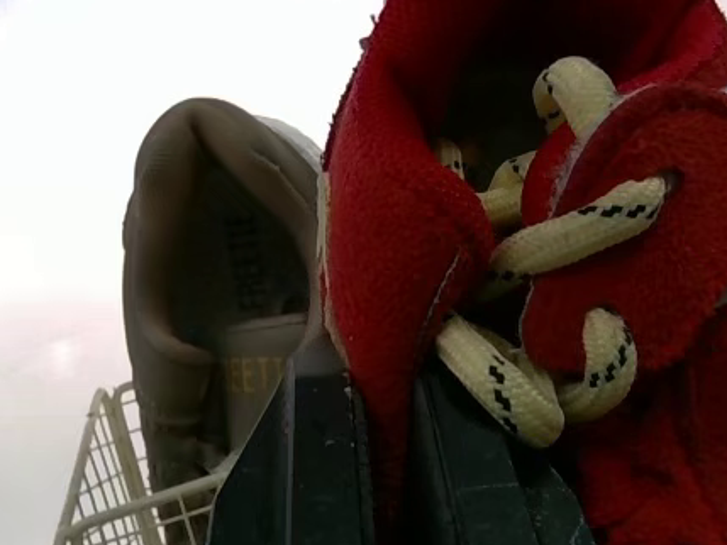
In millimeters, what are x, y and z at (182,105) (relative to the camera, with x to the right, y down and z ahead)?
(-56, -51, 203)

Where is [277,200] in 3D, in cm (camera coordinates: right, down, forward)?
(-2.8, -2.3, 21.7)

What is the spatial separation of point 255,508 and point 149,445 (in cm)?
17.6

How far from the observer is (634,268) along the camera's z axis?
0.076 meters

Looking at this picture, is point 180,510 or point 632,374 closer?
point 632,374

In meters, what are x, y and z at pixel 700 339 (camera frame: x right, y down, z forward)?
(0.038, 0.008, 0.078)

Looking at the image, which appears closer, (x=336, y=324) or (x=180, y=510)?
(x=336, y=324)

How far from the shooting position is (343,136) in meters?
0.087

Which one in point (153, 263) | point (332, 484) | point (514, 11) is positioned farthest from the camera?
point (153, 263)

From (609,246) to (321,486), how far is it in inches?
1.59

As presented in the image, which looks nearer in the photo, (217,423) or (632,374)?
(632,374)

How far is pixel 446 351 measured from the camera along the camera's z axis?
0.075 metres

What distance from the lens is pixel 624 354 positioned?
7.4 cm

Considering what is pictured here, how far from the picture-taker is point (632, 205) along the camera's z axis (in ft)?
0.241

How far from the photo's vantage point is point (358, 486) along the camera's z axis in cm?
6.3

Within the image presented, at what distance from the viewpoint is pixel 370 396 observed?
2.92 inches

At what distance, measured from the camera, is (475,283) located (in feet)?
0.254

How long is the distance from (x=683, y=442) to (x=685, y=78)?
0.138 feet

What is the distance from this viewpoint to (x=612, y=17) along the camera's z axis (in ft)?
0.302

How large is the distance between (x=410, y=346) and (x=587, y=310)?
20mm

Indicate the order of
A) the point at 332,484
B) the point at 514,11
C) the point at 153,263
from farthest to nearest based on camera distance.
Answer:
the point at 153,263 > the point at 514,11 > the point at 332,484

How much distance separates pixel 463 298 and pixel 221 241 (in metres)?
0.158
